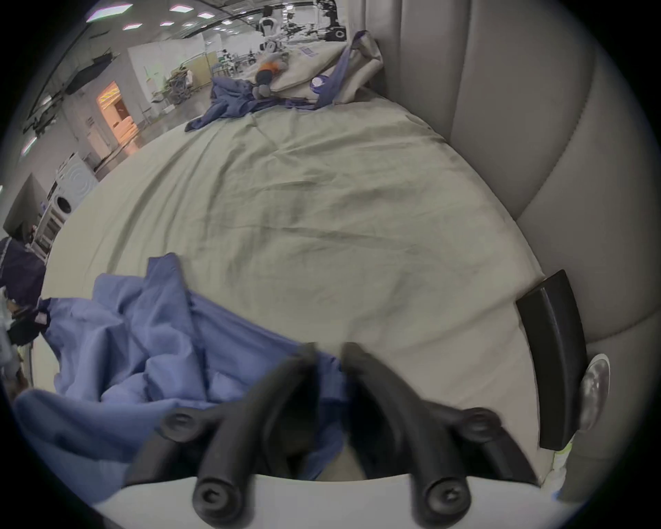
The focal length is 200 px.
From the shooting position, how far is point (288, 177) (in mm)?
186

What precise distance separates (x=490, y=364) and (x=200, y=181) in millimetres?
353

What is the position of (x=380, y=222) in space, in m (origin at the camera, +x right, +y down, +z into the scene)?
(0.041, -0.034, 0.152)

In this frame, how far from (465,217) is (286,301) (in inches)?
6.75

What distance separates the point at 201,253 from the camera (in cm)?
15.1

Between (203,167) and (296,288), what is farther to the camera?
(203,167)

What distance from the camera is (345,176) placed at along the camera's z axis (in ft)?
0.592

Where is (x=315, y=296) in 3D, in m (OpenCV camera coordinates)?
(-0.010, 0.021, 0.129)

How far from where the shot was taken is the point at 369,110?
26.4cm

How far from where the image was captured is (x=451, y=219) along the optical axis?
0.151m

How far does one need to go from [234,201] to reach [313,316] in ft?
0.460

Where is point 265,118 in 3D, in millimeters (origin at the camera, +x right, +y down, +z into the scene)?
(-123, -276, 289)

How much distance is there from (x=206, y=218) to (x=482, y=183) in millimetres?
310

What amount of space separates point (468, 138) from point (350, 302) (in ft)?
0.826

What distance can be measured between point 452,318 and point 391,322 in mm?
45

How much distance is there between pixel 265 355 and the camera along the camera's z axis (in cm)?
10.6

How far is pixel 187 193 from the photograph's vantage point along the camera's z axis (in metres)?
0.197

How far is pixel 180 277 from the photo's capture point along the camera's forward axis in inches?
5.39

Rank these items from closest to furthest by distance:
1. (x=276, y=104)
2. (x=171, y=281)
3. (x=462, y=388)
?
(x=462, y=388) → (x=171, y=281) → (x=276, y=104)

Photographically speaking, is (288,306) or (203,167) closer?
(288,306)

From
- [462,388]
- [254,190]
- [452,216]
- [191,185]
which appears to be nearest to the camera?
[462,388]

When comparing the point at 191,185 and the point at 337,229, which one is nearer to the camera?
the point at 337,229

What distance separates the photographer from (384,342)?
0.112m
